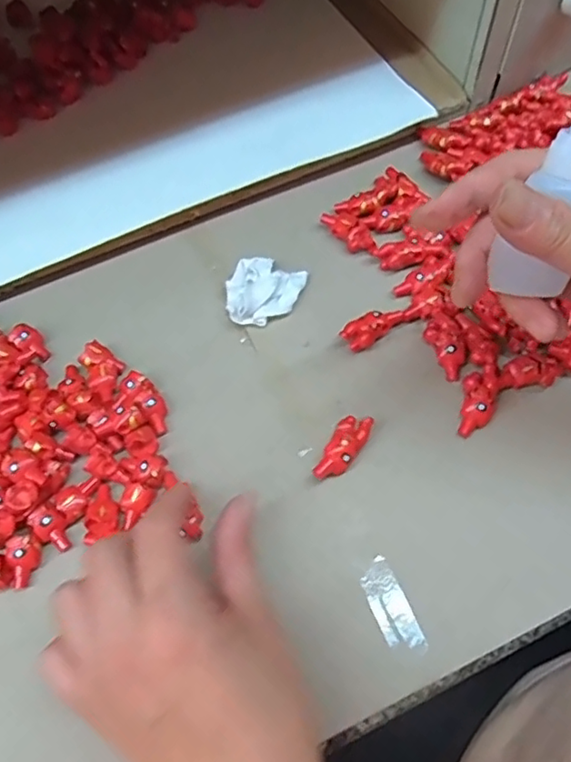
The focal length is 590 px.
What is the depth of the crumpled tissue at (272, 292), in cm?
36.9
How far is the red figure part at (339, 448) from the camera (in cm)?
31.9
